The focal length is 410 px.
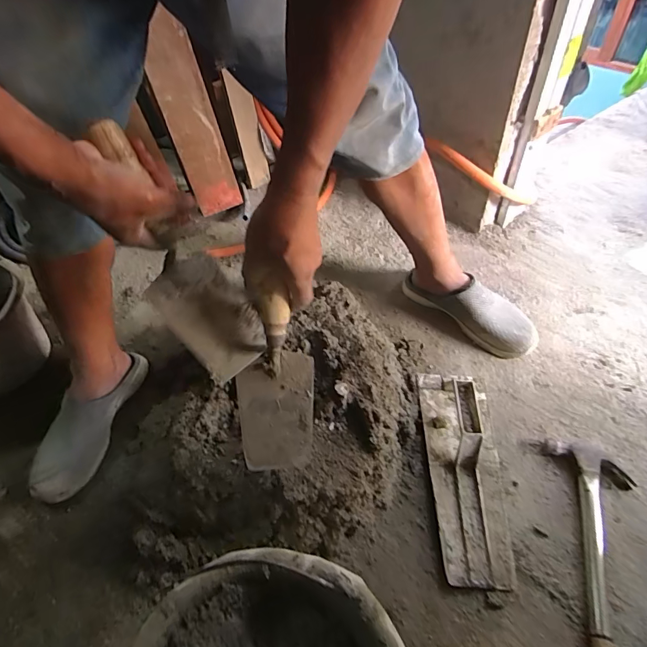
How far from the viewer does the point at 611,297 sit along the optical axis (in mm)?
764

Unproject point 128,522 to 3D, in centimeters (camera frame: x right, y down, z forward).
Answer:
(-27.2, 27.8, 57.1)

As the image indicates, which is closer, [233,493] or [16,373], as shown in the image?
[233,493]

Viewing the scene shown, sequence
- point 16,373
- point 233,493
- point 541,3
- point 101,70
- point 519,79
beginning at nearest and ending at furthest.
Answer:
point 101,70, point 233,493, point 541,3, point 519,79, point 16,373

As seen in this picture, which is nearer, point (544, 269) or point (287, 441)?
point (287, 441)

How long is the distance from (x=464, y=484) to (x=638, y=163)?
94.8cm

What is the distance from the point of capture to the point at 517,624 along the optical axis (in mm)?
483

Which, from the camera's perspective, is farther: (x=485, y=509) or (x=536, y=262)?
(x=536, y=262)

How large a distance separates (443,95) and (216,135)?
1.609ft

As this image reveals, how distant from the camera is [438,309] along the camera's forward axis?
0.771 m

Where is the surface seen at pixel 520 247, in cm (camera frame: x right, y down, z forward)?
(41.5, -16.0, 86.3)

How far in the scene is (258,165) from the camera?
41.47 inches

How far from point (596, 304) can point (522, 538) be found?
45.7cm

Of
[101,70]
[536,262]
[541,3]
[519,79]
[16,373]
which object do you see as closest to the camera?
[101,70]

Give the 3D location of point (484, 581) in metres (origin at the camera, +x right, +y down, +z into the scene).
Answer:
(0.198, 0.317, 0.503)

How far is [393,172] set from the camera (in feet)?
1.922

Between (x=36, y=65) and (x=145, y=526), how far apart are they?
1.755 feet

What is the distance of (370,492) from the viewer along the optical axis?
1.785 ft

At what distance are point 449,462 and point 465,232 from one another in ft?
1.709

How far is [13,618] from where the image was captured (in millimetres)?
532

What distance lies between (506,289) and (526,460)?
33.7cm

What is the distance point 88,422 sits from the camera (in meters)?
0.635

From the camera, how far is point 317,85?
0.331 metres
